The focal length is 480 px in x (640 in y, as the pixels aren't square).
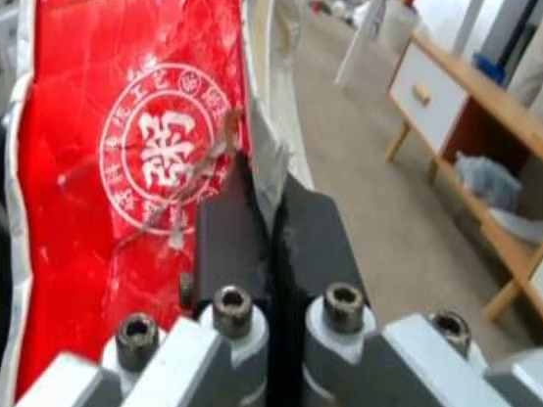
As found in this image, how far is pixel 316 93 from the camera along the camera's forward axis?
227.4 cm

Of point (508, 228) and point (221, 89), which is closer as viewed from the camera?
point (221, 89)

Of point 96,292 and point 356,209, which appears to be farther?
point 356,209

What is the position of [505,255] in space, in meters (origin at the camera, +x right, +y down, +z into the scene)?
(0.611, 0.103, 1.349)

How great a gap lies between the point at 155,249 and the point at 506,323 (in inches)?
59.25

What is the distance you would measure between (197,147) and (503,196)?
157.5cm

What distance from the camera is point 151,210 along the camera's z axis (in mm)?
125

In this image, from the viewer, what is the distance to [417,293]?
1333mm

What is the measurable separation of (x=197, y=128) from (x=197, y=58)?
16 millimetres

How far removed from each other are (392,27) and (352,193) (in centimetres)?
277.1

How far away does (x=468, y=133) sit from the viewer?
167.4 cm

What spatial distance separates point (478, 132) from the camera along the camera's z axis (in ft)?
5.499

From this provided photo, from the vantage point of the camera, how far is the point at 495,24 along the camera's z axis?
11.309 feet

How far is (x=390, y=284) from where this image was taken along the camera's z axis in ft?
4.303

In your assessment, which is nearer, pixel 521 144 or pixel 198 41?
pixel 198 41

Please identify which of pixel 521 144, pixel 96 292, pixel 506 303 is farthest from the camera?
pixel 521 144

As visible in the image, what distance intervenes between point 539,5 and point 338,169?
237.6cm

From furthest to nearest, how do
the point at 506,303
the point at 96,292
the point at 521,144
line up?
1. the point at 521,144
2. the point at 506,303
3. the point at 96,292

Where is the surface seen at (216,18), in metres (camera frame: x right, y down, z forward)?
(-0.016, -0.040, 0.135)

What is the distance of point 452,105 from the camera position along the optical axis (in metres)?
1.695

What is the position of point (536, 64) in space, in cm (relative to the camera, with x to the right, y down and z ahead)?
(113.9, -45.9, 221.1)

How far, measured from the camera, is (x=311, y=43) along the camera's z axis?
297.9 cm

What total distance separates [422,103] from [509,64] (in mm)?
2011
